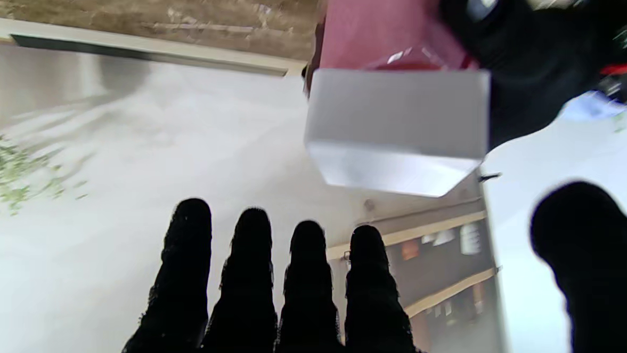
Tell me how far into the scene pixel (141, 6) sits, measured from the camera.
Approximately 39.4 cm
Tell me how far into the scene pixel (368, 46) sits, measured from the camera.
Approximately 11.1 cm
Tell me how far into the scene pixel (470, 260) sits, measured from the camera.
Approximately 93.9 cm
Tell me how far into the scene pixel (195, 99) sits, measured from the camera.
Approximately 59.0 cm
